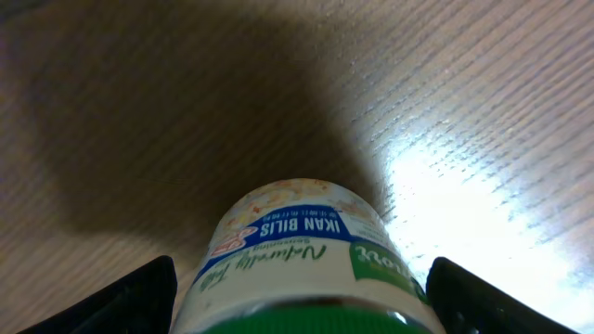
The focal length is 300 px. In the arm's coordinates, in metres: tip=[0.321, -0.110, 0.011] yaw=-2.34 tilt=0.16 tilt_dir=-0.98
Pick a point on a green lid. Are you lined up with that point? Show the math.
Green lid: pixel (318, 319)
Going straight down, the gripper lands at: (294, 235)
Gap right in the picture ≈ 0.003 m
Gap up in the picture ≈ 0.020 m (measured parallel to the ground, though from here the point appears below the landing spot)
Picture right, in the arm's axes = (cos(yaw), sin(yaw)) = (cos(-2.34), sin(-2.34)) = (-0.696, -0.718)
Picture up, in the arm's axes = (-sin(yaw), cos(yaw)) = (0.718, -0.696)
Move = gap right · picture right + gap up · picture up = 0.003 · (-0.696, -0.718) + 0.020 · (0.718, -0.696) = (0.012, -0.016) m
Goal = tip + move = (0.321, -0.110) + (0.012, -0.016) = (0.333, -0.126) m
Distance to move = √(0.012² + (-0.016)²) = 0.02000 m
Lined up (within 0.02 m)? 0.02000 ≥ 0.02, so no
